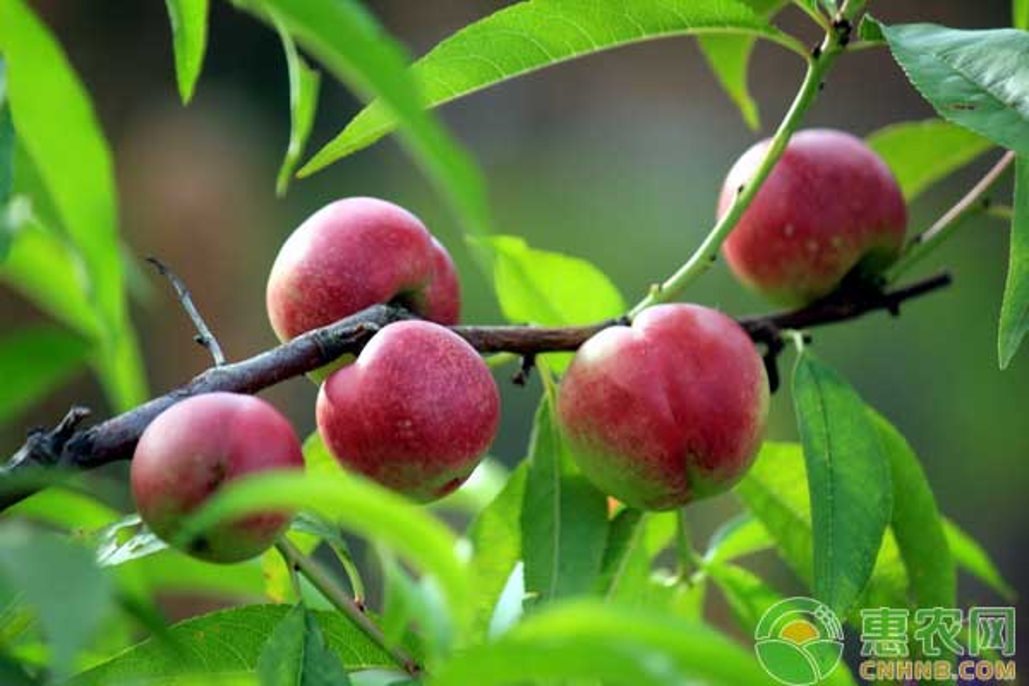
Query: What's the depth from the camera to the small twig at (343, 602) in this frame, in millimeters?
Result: 676
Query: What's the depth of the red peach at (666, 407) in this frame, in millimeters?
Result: 712
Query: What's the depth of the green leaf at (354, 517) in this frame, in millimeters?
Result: 499
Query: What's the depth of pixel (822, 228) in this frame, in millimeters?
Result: 832
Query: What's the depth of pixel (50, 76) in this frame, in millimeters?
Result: 595
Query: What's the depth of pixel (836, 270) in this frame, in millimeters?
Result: 836
